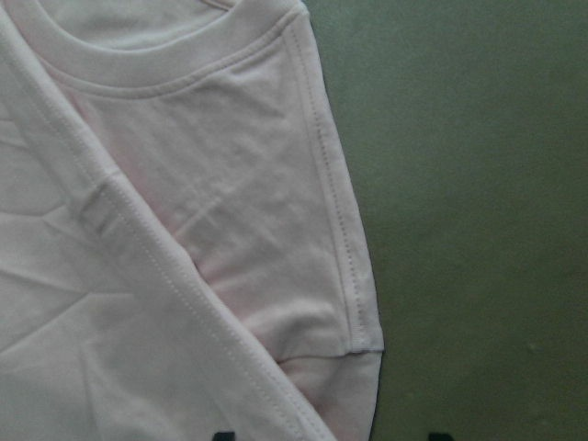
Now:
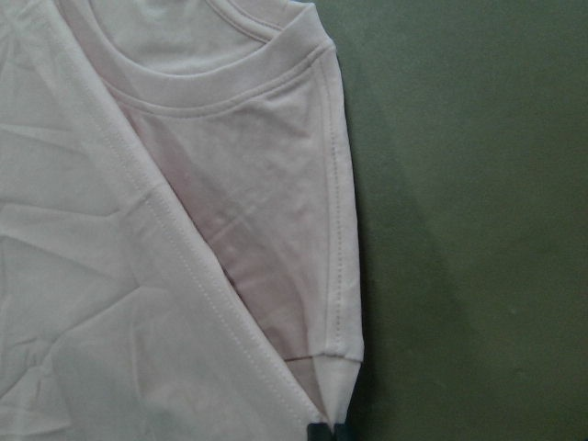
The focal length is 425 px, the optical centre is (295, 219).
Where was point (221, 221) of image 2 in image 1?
[181, 217]
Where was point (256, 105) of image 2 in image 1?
[220, 80]
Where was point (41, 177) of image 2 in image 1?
out of view
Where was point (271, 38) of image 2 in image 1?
[234, 4]
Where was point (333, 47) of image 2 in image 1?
[306, 13]
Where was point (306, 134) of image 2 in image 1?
[280, 113]
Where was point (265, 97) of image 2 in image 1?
[230, 71]
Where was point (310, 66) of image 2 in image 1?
[280, 35]
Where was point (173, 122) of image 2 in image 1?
[123, 105]
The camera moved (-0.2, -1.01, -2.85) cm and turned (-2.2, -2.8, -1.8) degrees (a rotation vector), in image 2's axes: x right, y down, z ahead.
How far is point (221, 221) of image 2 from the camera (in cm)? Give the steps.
Match in image 1: (181, 217)
Lens distortion: small
Without the rotation = (181, 217) rotated by (2.2, 2.8, 1.8) degrees = (203, 198)
Parallax in y = 198 - 221 = -23 px
Pixels from centre = 198 - 219 = -21 px
Depth = (focal length × move down - pixels from centre × move ahead) / parallax = (425 × (-1.01) - (-21) × (-2.85)) / (-23) = (-429.25 - 59.85) / (-23) = -489.1 / (-23) = 21.3 cm
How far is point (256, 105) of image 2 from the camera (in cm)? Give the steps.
Match in image 1: (220, 80)
Lens distortion: small
Without the rotation = (220, 80) rotated by (2.2, 2.8, 1.8) degrees = (245, 61)
Parallax in y = 61 - 105 = -44 px
Pixels from centre = 61 - 219 = -158 px
Depth = (focal length × move down - pixels from centre × move ahead) / parallax = (425 × (-1.01) - (-158) × (-2.85)) / (-44) = (-429.25 - 450.3) / (-44) = -879.55 / (-44) = 20.0 cm
